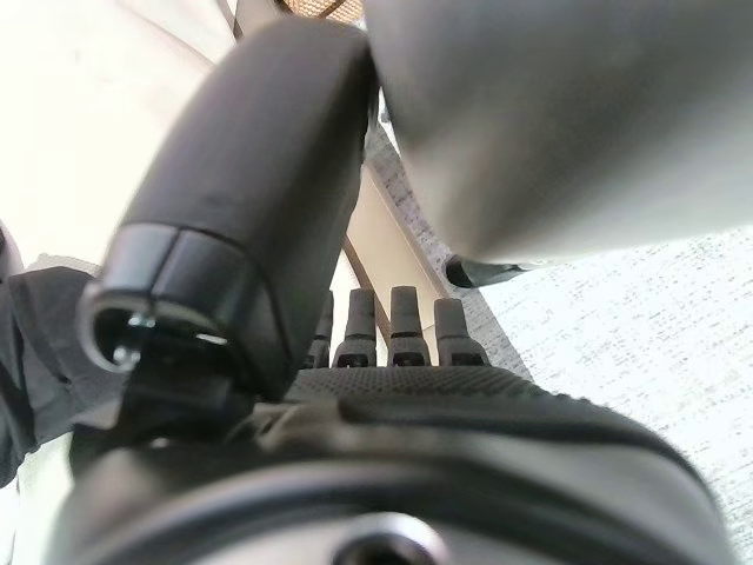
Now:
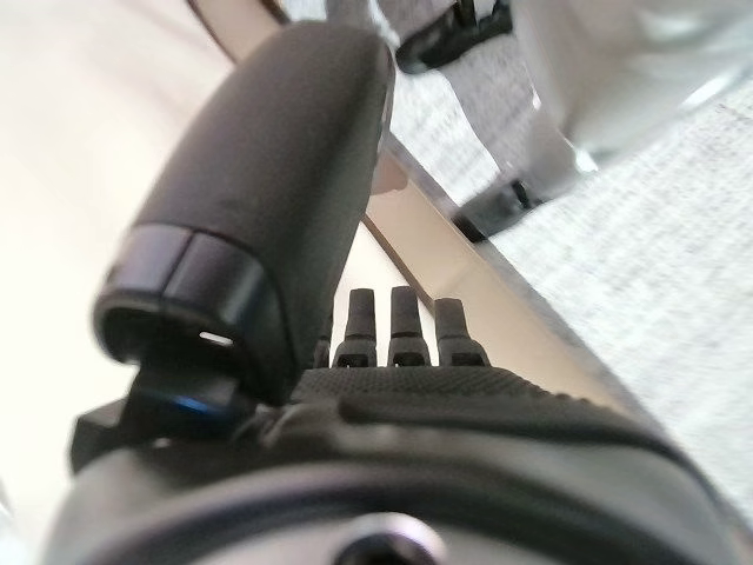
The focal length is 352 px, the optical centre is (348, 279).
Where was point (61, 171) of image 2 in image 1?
[97, 191]
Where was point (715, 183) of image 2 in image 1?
[699, 280]
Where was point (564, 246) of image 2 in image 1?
[545, 309]
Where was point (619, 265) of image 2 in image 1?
[592, 337]
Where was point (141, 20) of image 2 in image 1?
[190, 58]
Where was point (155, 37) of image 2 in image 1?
[199, 76]
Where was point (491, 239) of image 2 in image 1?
[479, 287]
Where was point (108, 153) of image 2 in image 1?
[139, 184]
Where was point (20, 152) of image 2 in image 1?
[65, 167]
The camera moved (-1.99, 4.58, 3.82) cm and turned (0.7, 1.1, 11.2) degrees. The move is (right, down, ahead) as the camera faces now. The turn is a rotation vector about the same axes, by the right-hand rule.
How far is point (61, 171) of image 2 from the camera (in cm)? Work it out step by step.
Same point in image 1: (97, 191)
Lens distortion: small
With the camera's turn undone = (97, 191) rotated by (-0.7, -1.1, -11.2) degrees = (75, 246)
Parallax in y = 246 - 171 = 75 px
Pixels from centre = 246 - 279 = -33 px
Depth = (focal length · move down - pixels from centre · move ahead) / parallax = (352 · 4.58 - (-33) · 3.82) / 75 = (1612.16 - (-126.06)) / 75 = 1738.22 / 75 = 23.2 cm
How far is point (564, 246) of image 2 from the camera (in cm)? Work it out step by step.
Same point in image 1: (545, 309)
Lens distortion: small
With the camera's turn undone = (545, 309) rotated by (-0.7, -1.1, -11.2) degrees = (539, 275)
Parallax in y = 275 - 246 = 29 px
Pixels from centre = 275 - 279 = -4 px
Depth = (focal length · move down - pixels from centre · move ahead) / parallax = (352 · 4.58 - (-4) · 3.82) / 29 = (1612.16 - (-15.28)) / 29 = 1627.44 / 29 = 56.1 cm
